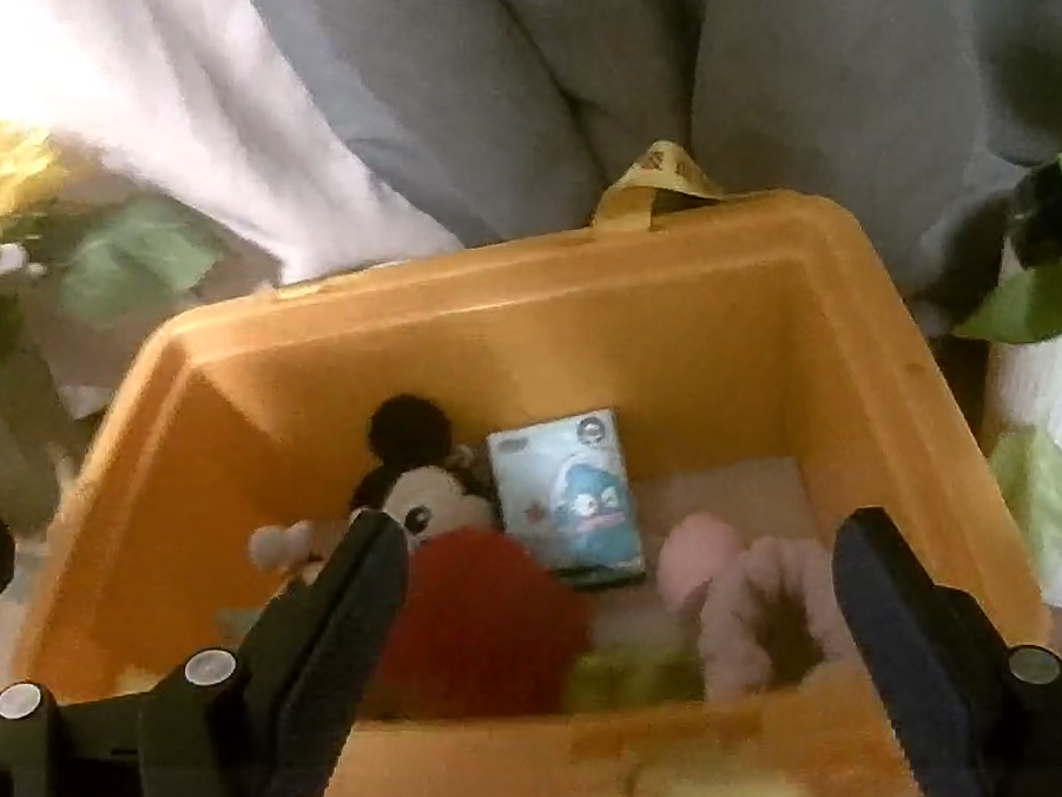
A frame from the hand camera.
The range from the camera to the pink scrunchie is 23 cm.
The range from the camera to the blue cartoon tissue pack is 28 cm.
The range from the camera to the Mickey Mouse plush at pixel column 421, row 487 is 28 cm.
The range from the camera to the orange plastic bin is 21 cm.
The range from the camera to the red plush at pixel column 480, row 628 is 22 cm.
